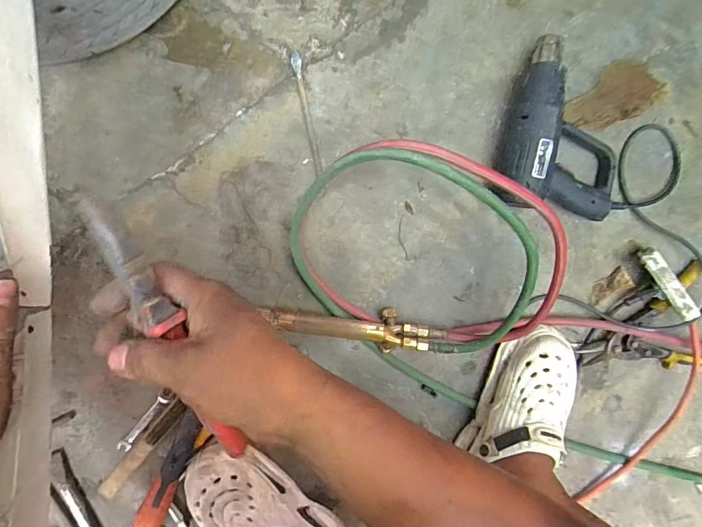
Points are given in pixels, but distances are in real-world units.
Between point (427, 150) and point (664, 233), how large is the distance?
44.2 cm

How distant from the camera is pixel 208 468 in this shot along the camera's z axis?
22.50 inches

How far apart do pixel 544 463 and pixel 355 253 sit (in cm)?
38.0

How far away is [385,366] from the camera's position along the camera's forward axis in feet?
1.99

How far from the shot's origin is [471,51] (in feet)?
1.89

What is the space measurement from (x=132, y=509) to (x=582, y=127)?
34.70 inches

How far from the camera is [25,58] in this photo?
0.32 metres

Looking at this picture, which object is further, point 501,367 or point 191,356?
point 501,367

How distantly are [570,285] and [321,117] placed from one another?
447 millimetres

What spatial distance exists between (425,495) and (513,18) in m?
0.62

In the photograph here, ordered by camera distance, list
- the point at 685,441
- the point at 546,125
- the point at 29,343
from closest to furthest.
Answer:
1. the point at 29,343
2. the point at 546,125
3. the point at 685,441

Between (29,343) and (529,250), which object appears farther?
(529,250)

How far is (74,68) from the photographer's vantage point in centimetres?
53.9

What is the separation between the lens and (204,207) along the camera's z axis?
58.2 cm

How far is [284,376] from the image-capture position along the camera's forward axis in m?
0.24

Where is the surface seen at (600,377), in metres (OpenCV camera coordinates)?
(0.392, 0.180, 0.637)

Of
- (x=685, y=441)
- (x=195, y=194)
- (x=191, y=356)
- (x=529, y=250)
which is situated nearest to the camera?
(x=191, y=356)

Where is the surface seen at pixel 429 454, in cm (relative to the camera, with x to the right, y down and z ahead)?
(4.7, 11.5, 24.4)

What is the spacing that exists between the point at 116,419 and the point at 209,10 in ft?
1.97

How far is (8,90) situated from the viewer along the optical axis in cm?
30.7

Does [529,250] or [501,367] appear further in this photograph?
[501,367]

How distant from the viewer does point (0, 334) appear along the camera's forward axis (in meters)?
0.21

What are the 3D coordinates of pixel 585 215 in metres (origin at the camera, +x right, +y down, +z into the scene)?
(0.338, -0.069, 0.584)
